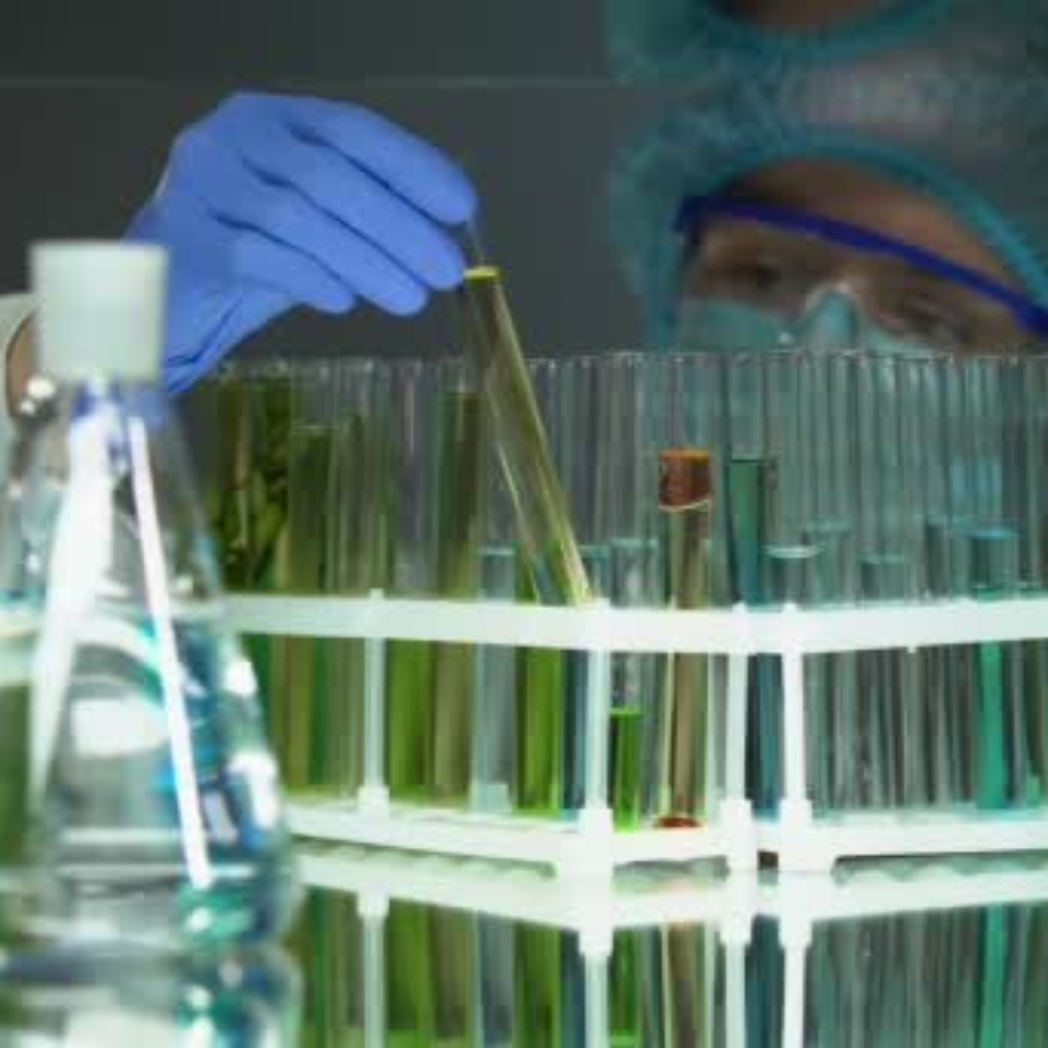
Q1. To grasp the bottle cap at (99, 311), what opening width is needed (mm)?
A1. 31

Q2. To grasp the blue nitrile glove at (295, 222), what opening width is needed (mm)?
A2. 81

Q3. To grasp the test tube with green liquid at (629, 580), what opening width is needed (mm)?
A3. 16

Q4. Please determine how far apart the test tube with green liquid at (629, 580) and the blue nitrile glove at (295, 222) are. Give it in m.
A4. 0.24

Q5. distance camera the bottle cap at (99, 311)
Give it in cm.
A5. 89

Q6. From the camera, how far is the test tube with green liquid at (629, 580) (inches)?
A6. 50

